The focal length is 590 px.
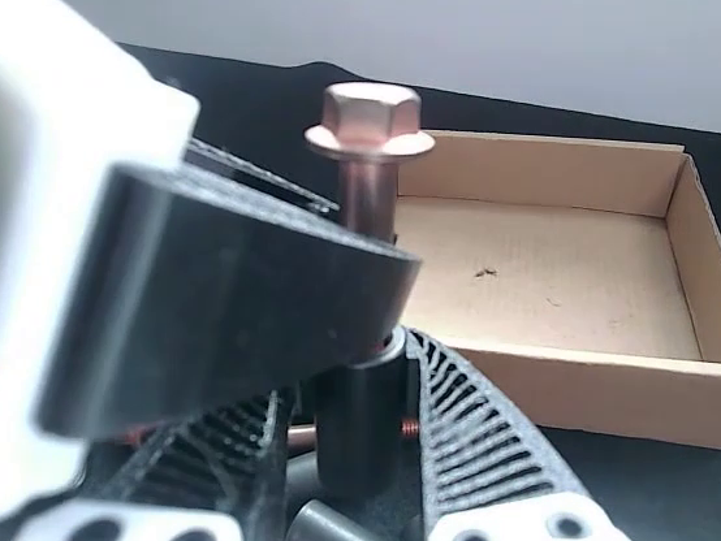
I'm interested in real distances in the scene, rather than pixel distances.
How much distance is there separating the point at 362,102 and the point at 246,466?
0.192 feet

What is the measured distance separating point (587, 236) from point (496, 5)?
186mm

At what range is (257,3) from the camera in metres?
0.48

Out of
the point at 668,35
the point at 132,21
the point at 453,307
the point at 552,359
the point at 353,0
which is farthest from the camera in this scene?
the point at 132,21

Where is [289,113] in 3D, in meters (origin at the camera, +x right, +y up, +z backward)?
(-0.054, 0.119, -0.445)

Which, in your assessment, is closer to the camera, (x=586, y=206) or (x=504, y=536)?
(x=504, y=536)

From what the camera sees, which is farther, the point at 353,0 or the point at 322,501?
the point at 353,0

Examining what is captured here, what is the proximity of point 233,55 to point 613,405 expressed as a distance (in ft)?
1.45

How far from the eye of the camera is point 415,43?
0.44 m

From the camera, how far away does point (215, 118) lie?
44.7cm

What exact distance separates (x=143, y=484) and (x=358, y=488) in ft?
0.19

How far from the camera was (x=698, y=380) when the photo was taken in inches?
7.76

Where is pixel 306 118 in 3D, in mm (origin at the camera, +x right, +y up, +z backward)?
(-40, 113, -435)

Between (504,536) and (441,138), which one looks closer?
(504,536)

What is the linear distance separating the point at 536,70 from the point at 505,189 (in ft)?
0.44

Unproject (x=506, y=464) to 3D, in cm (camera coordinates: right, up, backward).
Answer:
(2.2, -3.0, -9.1)

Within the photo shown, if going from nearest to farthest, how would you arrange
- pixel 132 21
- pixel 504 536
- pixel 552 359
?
pixel 504 536 → pixel 552 359 → pixel 132 21

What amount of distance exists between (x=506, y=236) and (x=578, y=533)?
25.4cm

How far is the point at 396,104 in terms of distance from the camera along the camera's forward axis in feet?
0.30

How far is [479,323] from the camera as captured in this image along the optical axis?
27.4cm

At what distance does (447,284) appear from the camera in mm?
295

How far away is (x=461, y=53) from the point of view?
16.95 inches

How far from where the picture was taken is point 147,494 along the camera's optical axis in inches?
3.26
